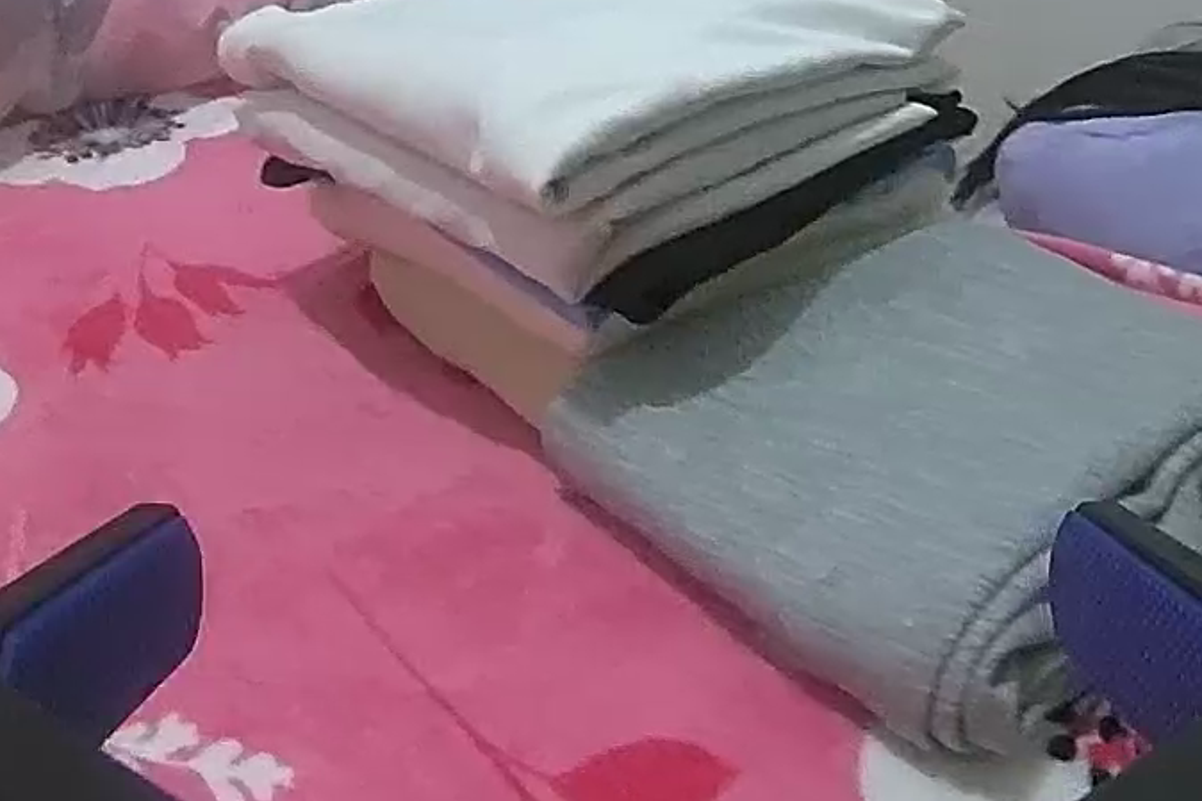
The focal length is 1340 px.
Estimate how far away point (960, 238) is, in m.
0.585
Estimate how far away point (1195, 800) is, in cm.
6.5
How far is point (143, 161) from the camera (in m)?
0.904
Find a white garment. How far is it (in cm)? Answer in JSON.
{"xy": [557, 74], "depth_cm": 50.0}
